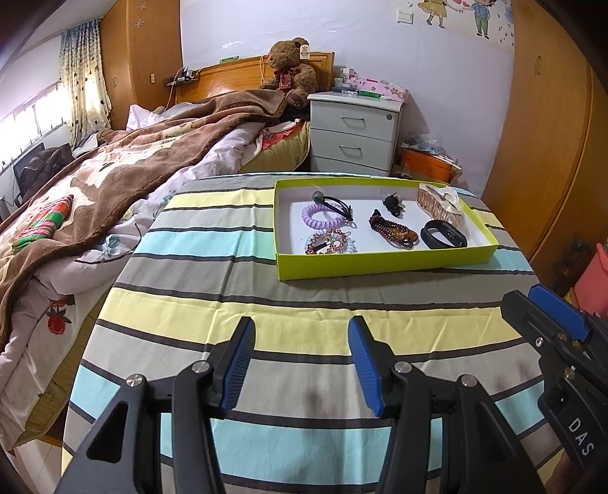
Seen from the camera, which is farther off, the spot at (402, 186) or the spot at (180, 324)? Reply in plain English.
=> In this photo, of the spot at (402, 186) and the spot at (180, 324), the more distant one is the spot at (402, 186).
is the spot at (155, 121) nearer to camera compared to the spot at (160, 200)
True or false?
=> false
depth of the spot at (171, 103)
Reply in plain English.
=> The scene depth at the spot at (171, 103) is 152.0 centimeters.
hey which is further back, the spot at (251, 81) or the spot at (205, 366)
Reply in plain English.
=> Of the spot at (251, 81) and the spot at (205, 366), the camera is farther from the spot at (251, 81).
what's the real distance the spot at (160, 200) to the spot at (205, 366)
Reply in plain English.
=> The Euclidean distance from the spot at (160, 200) to the spot at (205, 366) measures 53.2 centimeters.
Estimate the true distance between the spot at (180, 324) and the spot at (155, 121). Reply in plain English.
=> The actual distance between the spot at (180, 324) and the spot at (155, 121) is close to 168.2 centimeters.
